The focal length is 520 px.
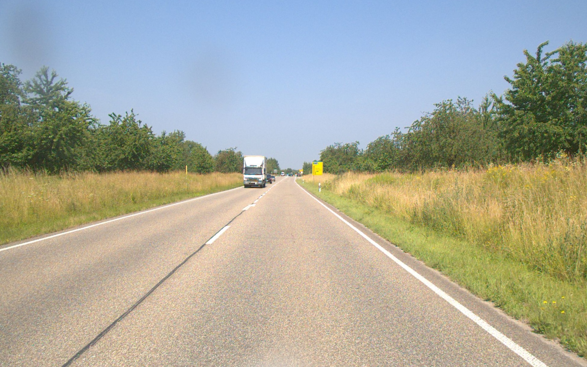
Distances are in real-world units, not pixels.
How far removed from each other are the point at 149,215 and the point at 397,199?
9920mm

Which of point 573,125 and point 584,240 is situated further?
point 573,125

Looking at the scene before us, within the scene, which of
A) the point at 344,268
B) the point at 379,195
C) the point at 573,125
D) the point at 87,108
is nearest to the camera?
the point at 344,268

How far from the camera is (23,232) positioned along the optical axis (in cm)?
1292

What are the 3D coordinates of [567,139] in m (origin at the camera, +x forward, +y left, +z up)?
(28.47, -15.12, 2.31)

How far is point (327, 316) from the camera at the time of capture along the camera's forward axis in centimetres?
575

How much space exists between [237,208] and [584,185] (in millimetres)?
15435

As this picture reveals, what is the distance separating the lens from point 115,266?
8779mm

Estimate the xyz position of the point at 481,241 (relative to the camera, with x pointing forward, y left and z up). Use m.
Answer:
(12.23, -4.45, -1.31)

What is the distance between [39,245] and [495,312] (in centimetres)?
926

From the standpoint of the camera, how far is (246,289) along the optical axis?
7.01m

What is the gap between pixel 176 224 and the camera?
15900 mm

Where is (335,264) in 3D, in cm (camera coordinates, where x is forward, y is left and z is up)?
(929, -75, -137)

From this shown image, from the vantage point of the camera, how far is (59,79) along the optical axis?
37779 mm

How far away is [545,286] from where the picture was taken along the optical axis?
23.3 feet

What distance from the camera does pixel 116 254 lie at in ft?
32.7

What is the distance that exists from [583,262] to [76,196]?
1947 cm

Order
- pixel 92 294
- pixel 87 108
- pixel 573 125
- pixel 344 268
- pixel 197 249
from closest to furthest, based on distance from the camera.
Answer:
pixel 92 294 < pixel 344 268 < pixel 197 249 < pixel 573 125 < pixel 87 108

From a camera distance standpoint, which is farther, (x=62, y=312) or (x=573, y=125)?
(x=573, y=125)

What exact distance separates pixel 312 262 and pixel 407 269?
1.69 metres

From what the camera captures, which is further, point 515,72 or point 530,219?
point 515,72

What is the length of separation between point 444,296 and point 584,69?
2648 centimetres

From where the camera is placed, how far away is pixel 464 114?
4859 cm
